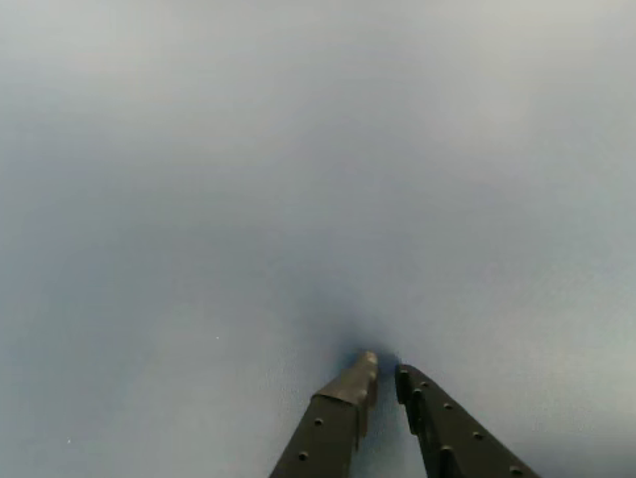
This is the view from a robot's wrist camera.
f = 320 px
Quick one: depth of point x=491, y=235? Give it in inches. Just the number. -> 4.3
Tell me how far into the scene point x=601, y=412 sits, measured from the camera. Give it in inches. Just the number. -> 4.1
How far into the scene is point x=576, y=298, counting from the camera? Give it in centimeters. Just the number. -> 10.7
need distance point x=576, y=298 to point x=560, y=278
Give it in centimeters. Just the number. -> 0.9
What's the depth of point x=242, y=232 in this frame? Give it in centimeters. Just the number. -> 11.5
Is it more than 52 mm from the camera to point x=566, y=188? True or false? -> True.
